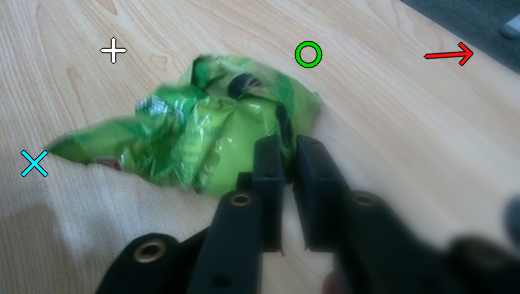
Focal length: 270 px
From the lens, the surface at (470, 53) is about 195 mm away.
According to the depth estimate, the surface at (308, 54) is 201 mm from the camera.
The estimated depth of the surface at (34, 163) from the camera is 169 mm.
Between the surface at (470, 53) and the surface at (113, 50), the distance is 272 mm.
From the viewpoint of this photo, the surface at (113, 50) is 210 mm away.
